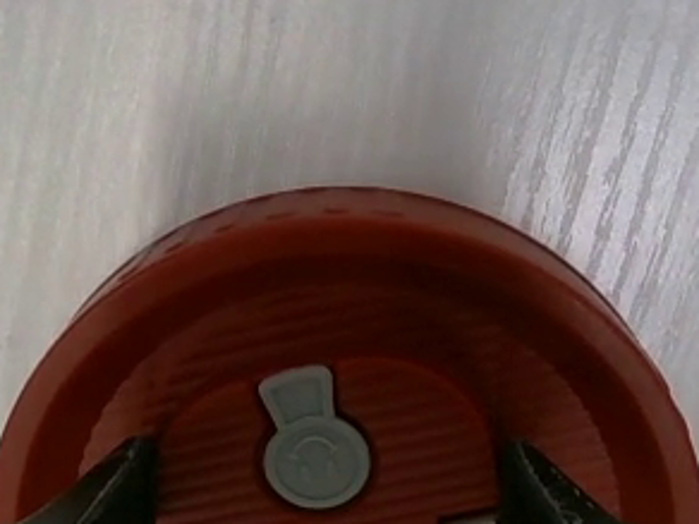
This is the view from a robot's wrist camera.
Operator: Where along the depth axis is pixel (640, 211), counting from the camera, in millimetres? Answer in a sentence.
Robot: The camera is separated from pixel (640, 211) by 148 mm.
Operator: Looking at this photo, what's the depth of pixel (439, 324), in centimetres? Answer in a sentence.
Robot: Pixel (439, 324) has a depth from the camera of 13.8 cm.
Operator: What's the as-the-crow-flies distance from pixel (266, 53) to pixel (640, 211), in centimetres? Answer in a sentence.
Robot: The straight-line distance between pixel (266, 53) and pixel (640, 211) is 6.3 cm.
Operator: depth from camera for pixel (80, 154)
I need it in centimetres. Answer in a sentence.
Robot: The camera sees pixel (80, 154) at a depth of 14.8 cm.
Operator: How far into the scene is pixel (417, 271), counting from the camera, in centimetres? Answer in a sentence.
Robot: The z-distance from the camera to pixel (417, 271) is 13.5 cm.
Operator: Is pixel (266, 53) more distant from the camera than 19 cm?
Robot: no
